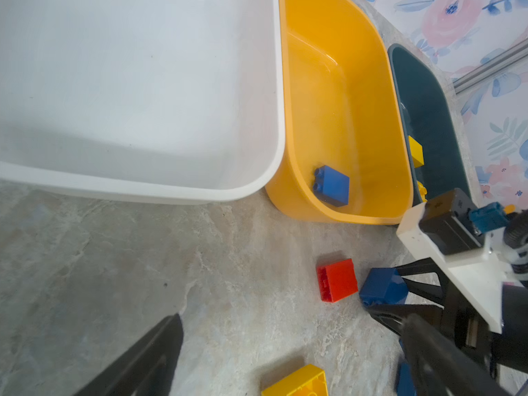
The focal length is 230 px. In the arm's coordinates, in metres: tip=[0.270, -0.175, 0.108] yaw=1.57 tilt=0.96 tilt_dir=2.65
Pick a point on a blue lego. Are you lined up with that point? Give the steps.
Blue lego: at (332, 185)
Where the gripper would land if lowered straight down: (215, 308)
Gap right in the picture ≈ 0.107 m
Gap up in the picture ≈ 0.107 m
Picture right, in the arm's axes = (cos(yaw), sin(yaw)) = (cos(1.57), sin(1.57)) = (0.001, 1.000)
Picture up, in the arm's axes = (-sin(yaw), cos(yaw)) = (-1.000, 0.001)
Move = gap right × picture right + gap up × picture up = 0.107 × (0.001, 1.000) + 0.107 × (-1.000, 0.001) = (-0.107, 0.107) m
Goal = tip + move = (0.270, -0.175) + (-0.107, 0.107) = (0.163, -0.068) m
Length of the move = √((-0.107)² + 0.107²) = 0.151 m
Lined up (within 0.02 m)? 0.151 ≥ 0.02, so no
